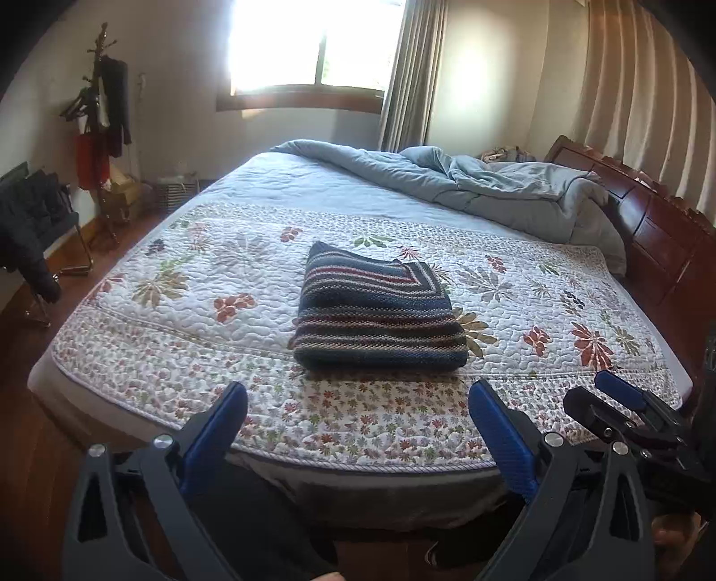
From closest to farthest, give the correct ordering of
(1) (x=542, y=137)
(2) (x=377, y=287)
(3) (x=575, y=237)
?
(2) (x=377, y=287)
(3) (x=575, y=237)
(1) (x=542, y=137)

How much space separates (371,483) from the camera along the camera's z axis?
11.64 inches

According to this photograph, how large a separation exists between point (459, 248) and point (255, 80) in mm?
2140

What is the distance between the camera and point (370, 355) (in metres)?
0.371

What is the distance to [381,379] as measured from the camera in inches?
15.79

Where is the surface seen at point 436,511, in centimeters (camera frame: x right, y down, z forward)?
(14.5, 38.1, 38.3)

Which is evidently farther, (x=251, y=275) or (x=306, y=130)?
(x=306, y=130)

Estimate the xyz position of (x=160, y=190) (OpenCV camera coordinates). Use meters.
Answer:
(-1.671, -0.968, 1.739)

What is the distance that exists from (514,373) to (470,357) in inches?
3.68

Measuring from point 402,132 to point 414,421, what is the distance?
202.4cm

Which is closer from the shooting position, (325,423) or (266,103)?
(325,423)

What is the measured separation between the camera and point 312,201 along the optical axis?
0.987m

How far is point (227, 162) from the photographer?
1940 millimetres

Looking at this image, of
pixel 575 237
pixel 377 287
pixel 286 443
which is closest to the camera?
pixel 286 443

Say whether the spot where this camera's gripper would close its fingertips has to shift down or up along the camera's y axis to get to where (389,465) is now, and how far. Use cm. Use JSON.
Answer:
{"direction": "down", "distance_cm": 16.6}

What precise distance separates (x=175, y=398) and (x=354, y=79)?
7.748 feet

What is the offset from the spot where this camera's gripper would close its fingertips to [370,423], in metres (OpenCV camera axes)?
(0.016, 0.121, 0.206)

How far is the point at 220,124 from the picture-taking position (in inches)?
68.39

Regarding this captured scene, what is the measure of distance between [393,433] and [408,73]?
2.152 meters

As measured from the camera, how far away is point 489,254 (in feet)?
2.571

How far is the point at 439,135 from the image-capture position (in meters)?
1.799

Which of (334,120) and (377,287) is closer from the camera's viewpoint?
(377,287)

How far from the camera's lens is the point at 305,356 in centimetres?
35.5

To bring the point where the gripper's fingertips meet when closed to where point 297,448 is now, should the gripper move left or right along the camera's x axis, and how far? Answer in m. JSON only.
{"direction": "left", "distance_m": 0.073}

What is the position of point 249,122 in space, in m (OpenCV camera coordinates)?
(-0.894, -1.498, 1.761)

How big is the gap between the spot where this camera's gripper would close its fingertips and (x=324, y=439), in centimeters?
23.0

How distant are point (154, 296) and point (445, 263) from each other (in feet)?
2.296
